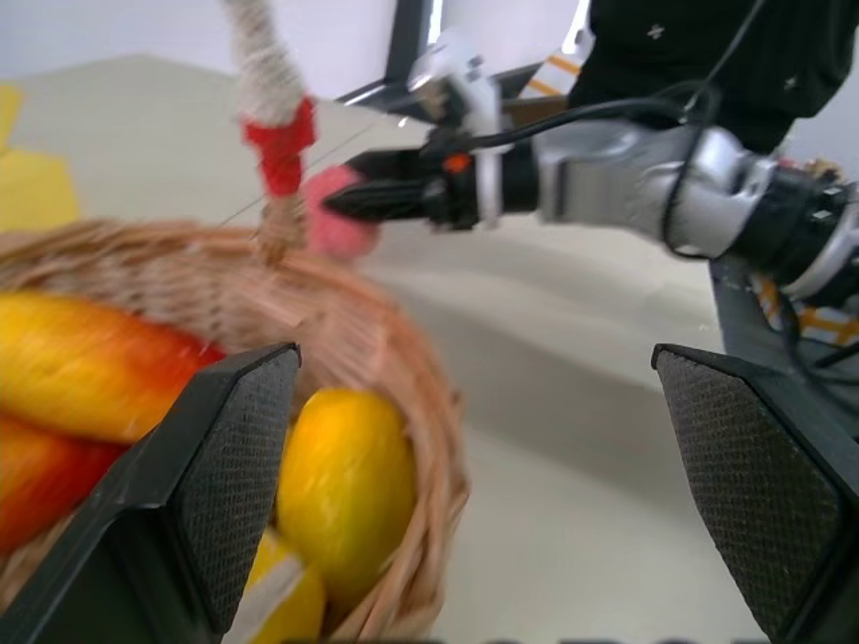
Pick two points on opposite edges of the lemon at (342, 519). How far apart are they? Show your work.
Real span ≈ 7.4 cm
Edge pixels: (331, 602), (361, 391)
Apparent span = sqrt((361 - 331)^2 + (602 - 391)^2) = 213 px
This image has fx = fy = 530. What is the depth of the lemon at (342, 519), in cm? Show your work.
Depth = focal length * real span / apparent span = 530 * 7.4 / 213 = 18.4 cm
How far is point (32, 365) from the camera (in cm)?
17.5
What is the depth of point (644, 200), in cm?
29.5
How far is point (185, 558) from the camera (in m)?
0.062
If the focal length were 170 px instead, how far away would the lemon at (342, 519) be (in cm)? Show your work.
Depth = focal length * real span / apparent span = 170 * 7.4 / 213 = 5.9 cm
